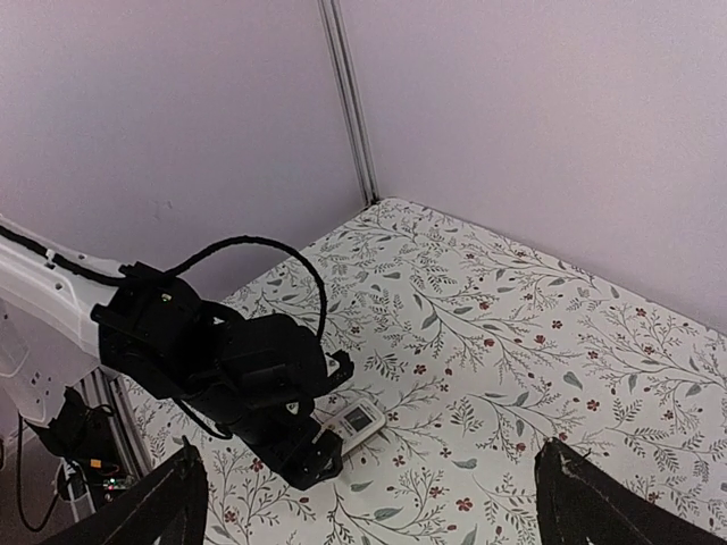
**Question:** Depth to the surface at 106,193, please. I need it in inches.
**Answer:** 21.6 in from the camera.

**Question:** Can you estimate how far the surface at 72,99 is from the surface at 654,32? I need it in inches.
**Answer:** Straight line: 32.5 in.

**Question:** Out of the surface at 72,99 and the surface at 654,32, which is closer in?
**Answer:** Should be the surface at 654,32.

